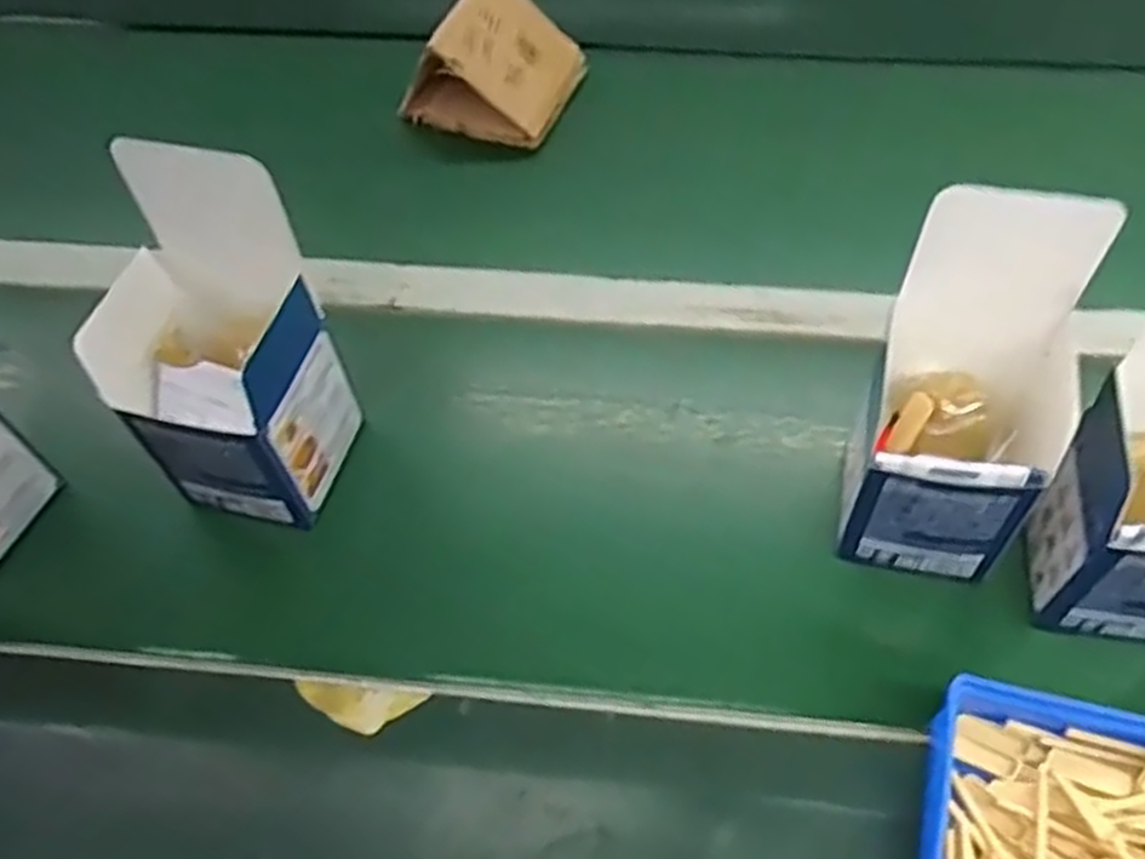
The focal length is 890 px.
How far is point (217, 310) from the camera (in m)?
0.411
